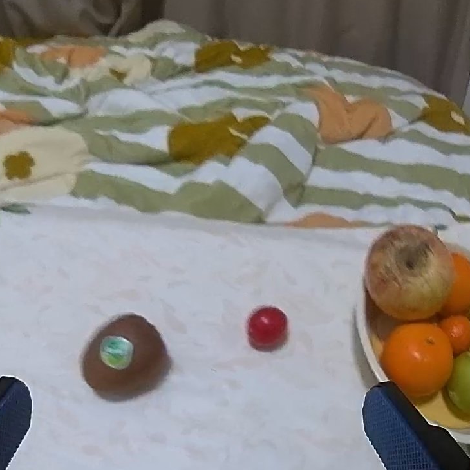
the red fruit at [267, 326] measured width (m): 0.030
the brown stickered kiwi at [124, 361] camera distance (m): 0.256
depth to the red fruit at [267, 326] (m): 0.289
